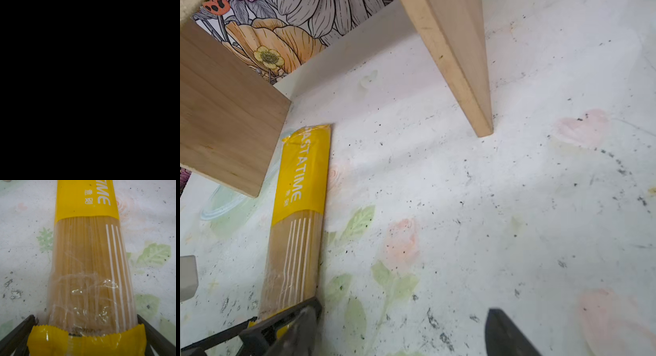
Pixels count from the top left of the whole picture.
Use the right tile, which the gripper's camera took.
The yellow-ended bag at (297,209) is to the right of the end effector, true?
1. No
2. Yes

1.

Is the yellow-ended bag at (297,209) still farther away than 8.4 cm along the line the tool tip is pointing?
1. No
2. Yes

2.

